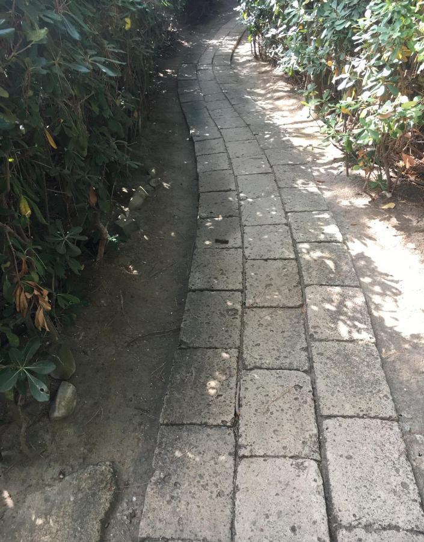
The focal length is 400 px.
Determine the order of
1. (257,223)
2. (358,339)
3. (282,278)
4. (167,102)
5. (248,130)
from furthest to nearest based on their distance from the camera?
(167,102), (248,130), (257,223), (282,278), (358,339)

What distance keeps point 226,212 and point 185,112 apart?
2.95m

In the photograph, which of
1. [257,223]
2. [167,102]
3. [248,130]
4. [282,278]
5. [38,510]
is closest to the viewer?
[38,510]

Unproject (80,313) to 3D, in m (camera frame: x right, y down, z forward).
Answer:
(-0.84, 0.27, 2.55)

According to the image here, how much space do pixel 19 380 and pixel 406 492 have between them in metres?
1.68

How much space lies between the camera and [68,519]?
1.68 m

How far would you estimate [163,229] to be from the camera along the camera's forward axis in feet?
11.3

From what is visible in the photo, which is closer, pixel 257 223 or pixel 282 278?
pixel 282 278

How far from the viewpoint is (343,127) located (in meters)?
3.76

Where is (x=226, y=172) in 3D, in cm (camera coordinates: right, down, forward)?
(15, -102, 413)

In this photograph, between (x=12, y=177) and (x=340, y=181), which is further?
(x=340, y=181)

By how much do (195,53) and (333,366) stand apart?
8613mm

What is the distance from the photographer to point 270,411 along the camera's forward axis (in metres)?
1.95

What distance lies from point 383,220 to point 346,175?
85 cm

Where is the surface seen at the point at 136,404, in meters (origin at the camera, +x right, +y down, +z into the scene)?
(-0.40, 0.72, 2.15)

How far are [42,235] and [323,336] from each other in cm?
168

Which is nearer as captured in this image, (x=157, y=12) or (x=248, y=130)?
(x=248, y=130)

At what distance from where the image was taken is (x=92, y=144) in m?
2.63

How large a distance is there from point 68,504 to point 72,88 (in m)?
1.98

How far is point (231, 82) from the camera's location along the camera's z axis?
6953 millimetres

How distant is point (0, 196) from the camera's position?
168 cm

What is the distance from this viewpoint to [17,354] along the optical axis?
168cm

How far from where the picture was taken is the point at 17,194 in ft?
5.73
